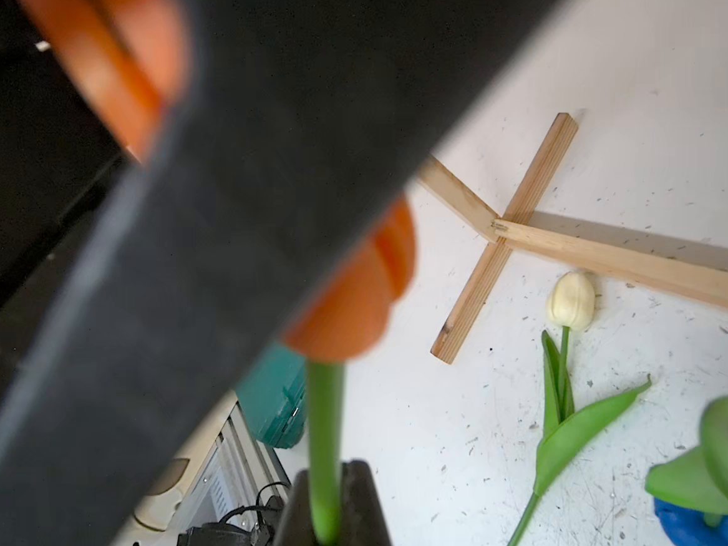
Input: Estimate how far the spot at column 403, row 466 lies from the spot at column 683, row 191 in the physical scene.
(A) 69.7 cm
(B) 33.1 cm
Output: (B) 33.1 cm
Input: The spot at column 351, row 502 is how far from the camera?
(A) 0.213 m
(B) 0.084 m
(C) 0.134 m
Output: (B) 0.084 m
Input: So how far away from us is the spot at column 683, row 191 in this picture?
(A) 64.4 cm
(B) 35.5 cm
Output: (B) 35.5 cm
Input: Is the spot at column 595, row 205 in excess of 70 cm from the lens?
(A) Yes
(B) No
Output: (B) No
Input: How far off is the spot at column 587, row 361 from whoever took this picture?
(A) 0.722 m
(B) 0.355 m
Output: (B) 0.355 m
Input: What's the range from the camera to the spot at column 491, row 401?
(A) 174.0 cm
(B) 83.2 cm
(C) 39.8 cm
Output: (C) 39.8 cm
